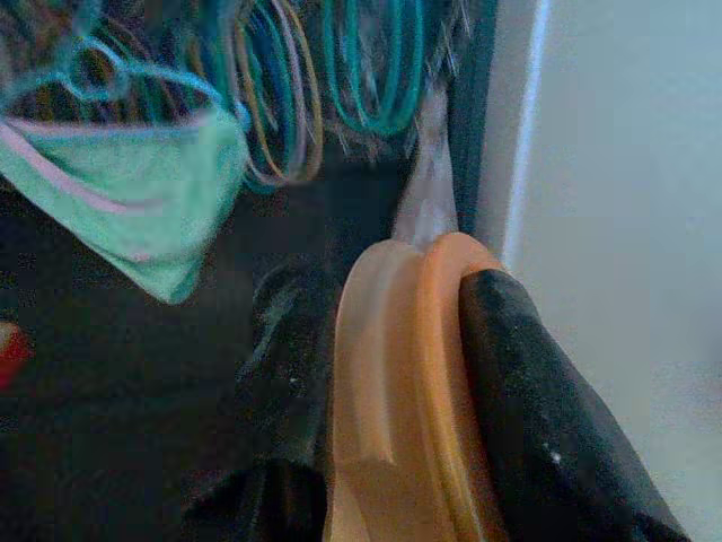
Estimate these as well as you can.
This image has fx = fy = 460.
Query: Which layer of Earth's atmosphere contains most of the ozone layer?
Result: The stratosphere
Query: In terms of distance to the camera, which is greater: the spot at pixel x=517, y=264 or the point near x=388, y=384?
Result: I think the spot at pixel x=517, y=264.
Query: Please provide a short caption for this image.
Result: Dark gripper fingers near hanging items
Query: Estimate the camera's range to the spot at pixel x=572, y=115. A rough figure will do.
Result: It's roughly 41cm from the lens.
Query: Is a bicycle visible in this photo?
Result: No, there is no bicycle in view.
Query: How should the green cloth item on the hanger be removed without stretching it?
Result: Support it and lift gently.
Query: How far is the point near x=388, y=384 from the spot at pixel x=517, y=264? A rough figure will do.
Result: It's about 48cm.
